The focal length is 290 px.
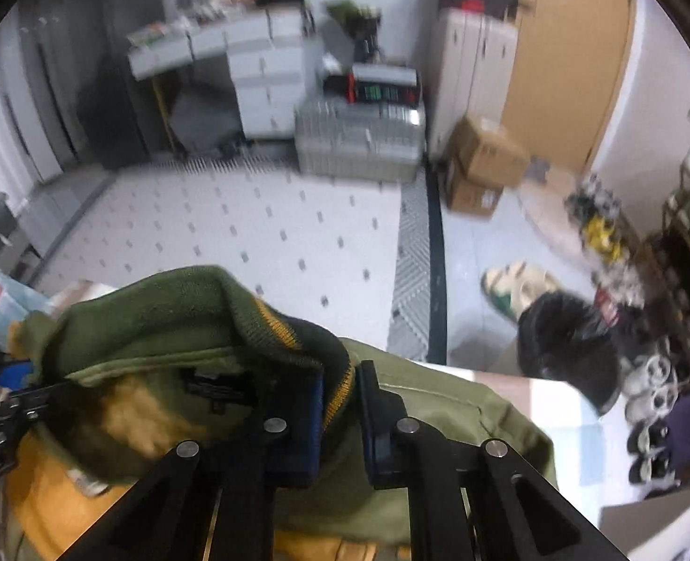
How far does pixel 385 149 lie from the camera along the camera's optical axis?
3.194ft

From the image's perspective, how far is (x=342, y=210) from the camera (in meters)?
1.028

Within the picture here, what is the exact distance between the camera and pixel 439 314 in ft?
2.466

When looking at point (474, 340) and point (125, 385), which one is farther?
point (474, 340)

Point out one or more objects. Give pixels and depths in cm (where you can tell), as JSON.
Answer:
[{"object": "jacket", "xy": [450, 411]}, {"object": "black bag", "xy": [564, 343], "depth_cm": 47.0}, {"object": "collar", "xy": [287, 329], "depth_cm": 9.9}]

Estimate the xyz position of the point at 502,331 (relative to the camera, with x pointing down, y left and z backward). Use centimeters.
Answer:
(13.8, -44.0, -71.6)

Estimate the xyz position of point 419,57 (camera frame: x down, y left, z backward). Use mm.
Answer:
(-1173, -392, -1146)

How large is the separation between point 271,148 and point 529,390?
1484 mm

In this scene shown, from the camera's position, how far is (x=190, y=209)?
106.8 centimetres

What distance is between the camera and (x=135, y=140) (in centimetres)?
124.0

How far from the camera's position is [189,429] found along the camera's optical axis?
0.437 ft

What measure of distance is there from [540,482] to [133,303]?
15.2cm

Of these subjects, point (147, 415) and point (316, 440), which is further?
point (147, 415)

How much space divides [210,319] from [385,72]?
1.030m

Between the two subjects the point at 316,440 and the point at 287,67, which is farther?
the point at 287,67

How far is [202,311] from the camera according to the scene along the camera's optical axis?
0.105 meters

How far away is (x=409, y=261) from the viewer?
871 mm

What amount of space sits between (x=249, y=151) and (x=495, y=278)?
4.172 feet
